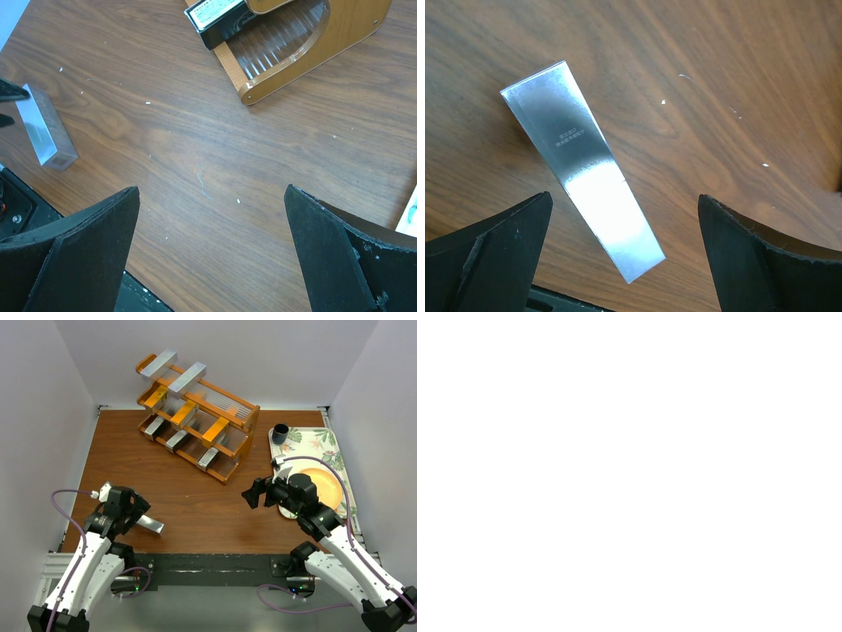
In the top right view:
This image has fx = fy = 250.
the loose silver toothpaste carton at (581, 163) grasp width (mm): 36
the loose silver toothpaste carton at (581, 163) depth (from camera) (mm): 154
